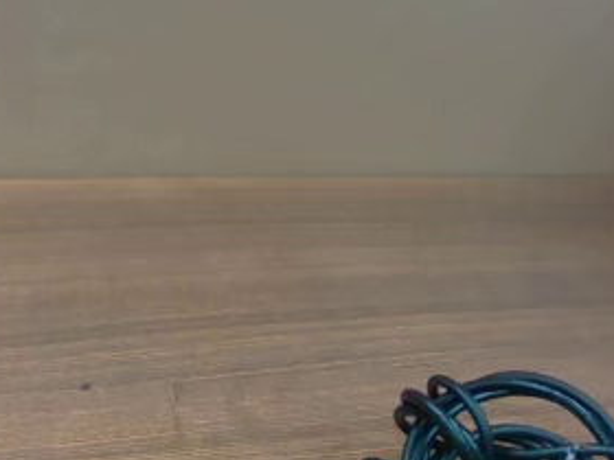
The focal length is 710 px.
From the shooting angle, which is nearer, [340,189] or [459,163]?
[340,189]

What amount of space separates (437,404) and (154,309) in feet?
0.643

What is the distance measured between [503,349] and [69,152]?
37.9 centimetres

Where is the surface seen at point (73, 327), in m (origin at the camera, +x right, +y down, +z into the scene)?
(-0.140, 0.059, 0.412)

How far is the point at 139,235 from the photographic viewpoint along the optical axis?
0.526 metres

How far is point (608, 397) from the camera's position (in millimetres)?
439

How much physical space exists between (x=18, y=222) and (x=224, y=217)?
0.161m

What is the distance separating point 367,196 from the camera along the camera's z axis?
2.157 feet

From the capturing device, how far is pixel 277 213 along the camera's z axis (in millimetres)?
597

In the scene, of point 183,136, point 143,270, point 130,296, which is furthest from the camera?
point 183,136

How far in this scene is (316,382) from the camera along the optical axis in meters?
0.405

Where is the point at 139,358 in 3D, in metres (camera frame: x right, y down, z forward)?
(-0.096, 0.074, 0.397)

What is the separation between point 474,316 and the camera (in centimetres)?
49.7

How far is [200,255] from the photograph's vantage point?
0.513m

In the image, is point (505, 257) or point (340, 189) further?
point (340, 189)

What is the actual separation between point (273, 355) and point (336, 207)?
227 millimetres

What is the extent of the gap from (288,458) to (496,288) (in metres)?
0.249

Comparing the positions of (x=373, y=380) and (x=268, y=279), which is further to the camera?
(x=268, y=279)

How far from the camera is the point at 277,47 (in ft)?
2.017

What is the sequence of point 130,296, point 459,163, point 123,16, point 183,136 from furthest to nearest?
point 459,163, point 183,136, point 123,16, point 130,296

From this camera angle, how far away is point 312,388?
0.400m

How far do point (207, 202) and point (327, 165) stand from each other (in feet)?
0.460

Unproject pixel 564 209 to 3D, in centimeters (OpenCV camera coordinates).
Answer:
(23.7, -1.9, 69.7)
